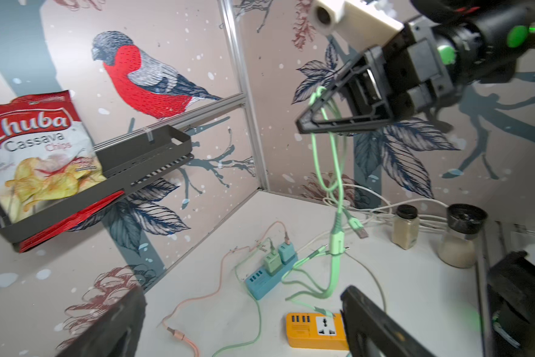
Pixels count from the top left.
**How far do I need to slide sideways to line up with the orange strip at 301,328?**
From here, 12.2 cm to the right.

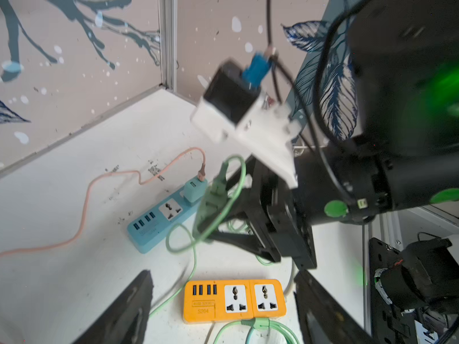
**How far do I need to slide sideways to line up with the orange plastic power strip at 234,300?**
From here, 1.9 cm to the right.

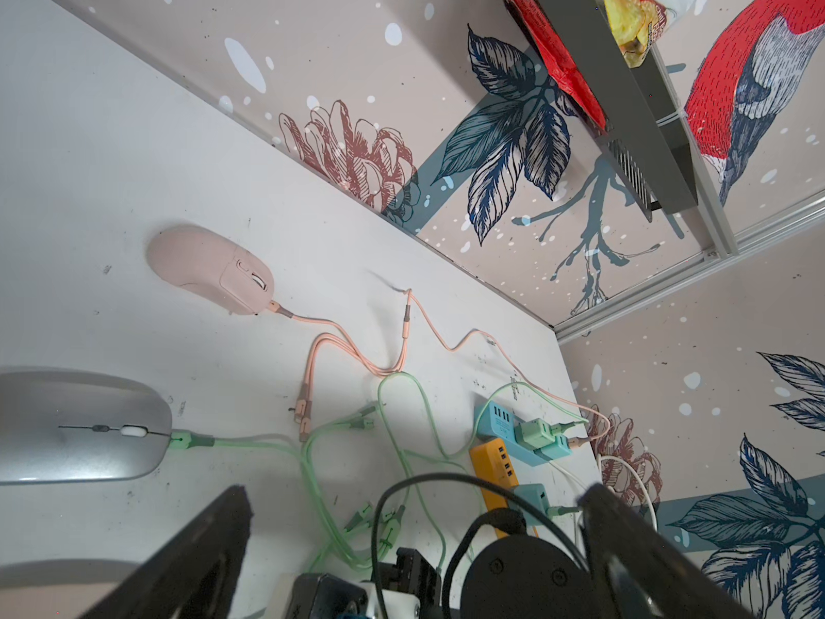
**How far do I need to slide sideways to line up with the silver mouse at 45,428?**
From here, 22.7 cm to the left.

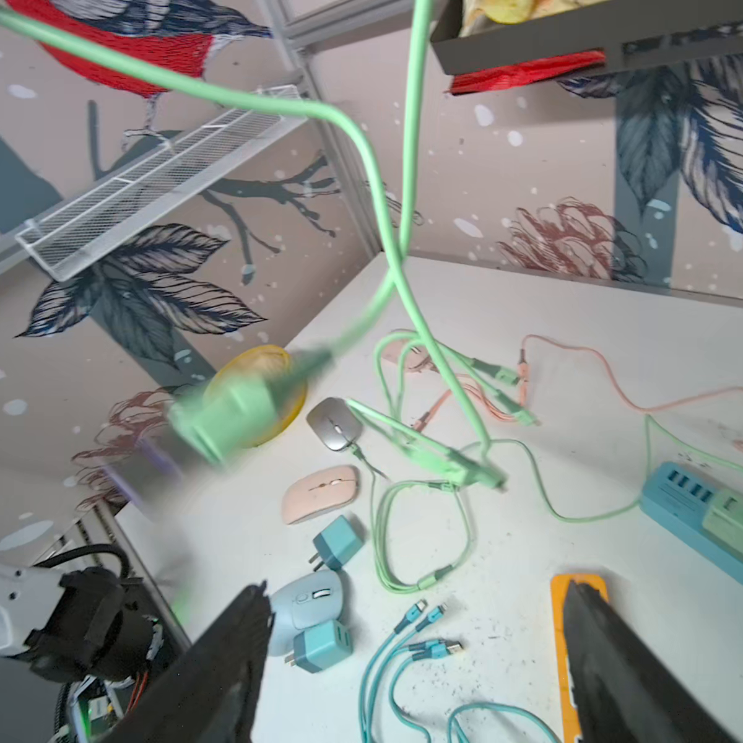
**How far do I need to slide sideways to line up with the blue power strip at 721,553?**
From here, 26.5 cm to the right.

